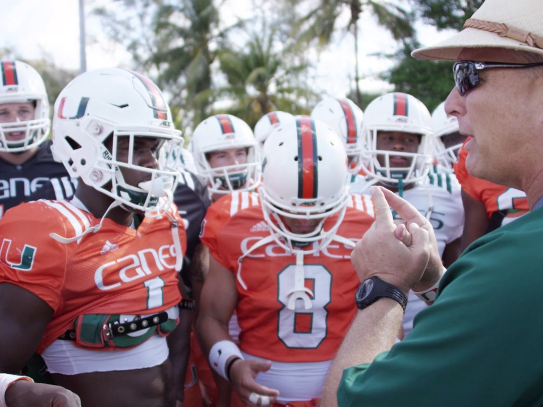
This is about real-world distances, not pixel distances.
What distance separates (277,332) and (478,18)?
1.83 m

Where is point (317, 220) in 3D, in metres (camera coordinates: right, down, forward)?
(0.24, 0.09, 2.88)

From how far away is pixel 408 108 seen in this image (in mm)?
4021

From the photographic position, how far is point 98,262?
240cm

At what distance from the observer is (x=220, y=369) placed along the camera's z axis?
275 cm

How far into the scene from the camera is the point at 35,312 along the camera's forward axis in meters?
2.21

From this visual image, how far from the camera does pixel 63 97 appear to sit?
2.68 meters

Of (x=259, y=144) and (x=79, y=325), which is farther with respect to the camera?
(x=259, y=144)

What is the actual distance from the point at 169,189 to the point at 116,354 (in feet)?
2.57

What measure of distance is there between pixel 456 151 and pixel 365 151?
179 centimetres

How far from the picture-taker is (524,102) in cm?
141

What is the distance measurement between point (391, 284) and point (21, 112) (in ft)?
10.8

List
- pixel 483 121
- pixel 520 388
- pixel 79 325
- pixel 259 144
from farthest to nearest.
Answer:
pixel 259 144 > pixel 79 325 > pixel 483 121 > pixel 520 388

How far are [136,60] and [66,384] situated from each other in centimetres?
2676

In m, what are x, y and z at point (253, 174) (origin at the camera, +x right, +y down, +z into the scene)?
(-0.17, -0.26, 5.17)

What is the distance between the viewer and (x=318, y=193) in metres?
2.76

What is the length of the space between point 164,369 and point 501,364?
6.03ft

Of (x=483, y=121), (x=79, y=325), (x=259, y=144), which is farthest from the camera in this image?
(x=259, y=144)

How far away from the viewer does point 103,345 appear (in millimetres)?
2402

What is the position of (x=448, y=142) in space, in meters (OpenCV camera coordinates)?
(1.77, -0.61, 5.51)

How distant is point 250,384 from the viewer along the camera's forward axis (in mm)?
2503

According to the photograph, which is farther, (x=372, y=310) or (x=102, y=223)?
(x=102, y=223)
